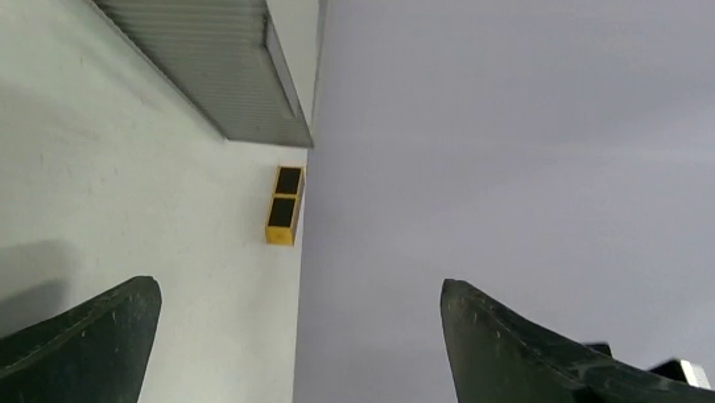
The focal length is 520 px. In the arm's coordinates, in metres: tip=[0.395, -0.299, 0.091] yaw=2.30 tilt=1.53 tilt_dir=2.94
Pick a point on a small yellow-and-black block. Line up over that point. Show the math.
Small yellow-and-black block: pixel (280, 229)
Spot straight below the gripper: (78, 284)
Offset right in the image ≈ 0.276 m
Offset up in the image ≈ -0.050 m, after correcting for the viewing angle (in raw pixels, the point is above the landing spot)
Image right, in the arm's axes = (cos(yaw), sin(yaw)) = (cos(2.30), sin(2.30)) = (-0.666, 0.746)
Image up, in the arm's axes = (-sin(yaw), cos(yaw)) = (-0.746, -0.666)
Move = offset right * image right + offset up * image up = 0.276 * (-0.666, 0.746) + (-0.050) * (-0.746, -0.666) = (-0.147, 0.239) m
New position = tip + move = (0.395, -0.299) + (-0.147, 0.239) = (0.248, -0.060) m
Distance to move = sqrt((-0.147)^2 + 0.239^2) = 0.281 m
Already lined up (within 0.02 m)? 0.281 >= 0.02, so no
